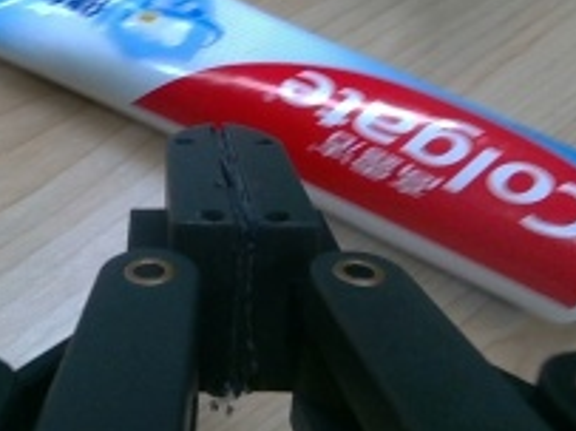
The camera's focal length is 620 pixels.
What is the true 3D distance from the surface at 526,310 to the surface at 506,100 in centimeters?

Straight line: 6.7 centimeters.

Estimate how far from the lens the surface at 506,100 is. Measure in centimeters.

Approximately 20.0 centimeters.

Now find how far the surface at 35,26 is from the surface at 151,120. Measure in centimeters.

That's roughly 3.8 centimeters.

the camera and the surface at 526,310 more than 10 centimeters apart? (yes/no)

yes

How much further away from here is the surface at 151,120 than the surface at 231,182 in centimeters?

Just about 5.8 centimeters.

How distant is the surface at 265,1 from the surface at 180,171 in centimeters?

I get 11.7 centimeters.

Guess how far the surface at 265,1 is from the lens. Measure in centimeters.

Looks like 19.5 centimeters.

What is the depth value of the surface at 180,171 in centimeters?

Around 9.6 centimeters.

